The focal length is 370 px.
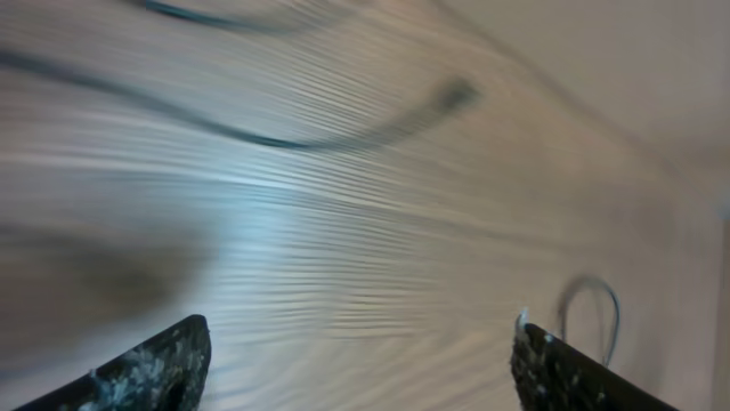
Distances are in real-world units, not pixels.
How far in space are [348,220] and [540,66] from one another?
0.27 metres

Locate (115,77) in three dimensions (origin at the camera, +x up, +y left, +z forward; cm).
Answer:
(5.9, 11.4, 16.6)

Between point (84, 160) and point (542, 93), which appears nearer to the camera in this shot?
point (84, 160)

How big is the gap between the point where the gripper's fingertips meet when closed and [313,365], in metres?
0.15

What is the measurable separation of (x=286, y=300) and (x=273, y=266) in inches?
0.90

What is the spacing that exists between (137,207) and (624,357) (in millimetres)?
639

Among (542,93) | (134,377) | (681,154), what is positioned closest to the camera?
(134,377)

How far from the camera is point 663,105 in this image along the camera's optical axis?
425 mm

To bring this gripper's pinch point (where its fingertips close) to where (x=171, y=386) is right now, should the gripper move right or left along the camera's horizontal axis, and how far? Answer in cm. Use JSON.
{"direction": "left", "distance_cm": 4.1}

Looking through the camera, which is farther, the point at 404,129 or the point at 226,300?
the point at 404,129

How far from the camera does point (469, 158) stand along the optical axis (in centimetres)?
31.4

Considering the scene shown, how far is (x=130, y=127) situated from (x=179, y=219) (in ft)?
0.16

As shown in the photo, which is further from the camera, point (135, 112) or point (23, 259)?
point (135, 112)

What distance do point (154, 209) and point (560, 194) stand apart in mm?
392

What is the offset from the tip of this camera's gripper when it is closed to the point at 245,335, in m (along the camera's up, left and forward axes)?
(-0.038, 0.066, 0.110)

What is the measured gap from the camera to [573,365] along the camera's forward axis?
7.0 cm

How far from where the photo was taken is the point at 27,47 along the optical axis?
0.15 meters

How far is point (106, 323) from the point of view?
0.549 ft

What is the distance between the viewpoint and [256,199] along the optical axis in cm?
20.7

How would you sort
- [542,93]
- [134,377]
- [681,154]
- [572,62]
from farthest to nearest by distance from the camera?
1. [681,154]
2. [542,93]
3. [572,62]
4. [134,377]

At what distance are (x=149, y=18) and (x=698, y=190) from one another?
951 mm

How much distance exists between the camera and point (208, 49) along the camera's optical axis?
0.621ft

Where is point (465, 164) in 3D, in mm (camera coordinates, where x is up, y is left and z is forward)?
(35, -84, 312)

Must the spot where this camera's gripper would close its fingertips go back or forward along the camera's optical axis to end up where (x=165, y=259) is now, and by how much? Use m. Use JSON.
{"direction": "forward", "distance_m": 0.086}

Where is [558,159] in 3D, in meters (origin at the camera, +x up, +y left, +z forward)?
(0.051, -0.209, 0.402)

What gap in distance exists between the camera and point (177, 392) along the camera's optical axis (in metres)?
0.08

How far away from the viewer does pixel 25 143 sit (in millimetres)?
149
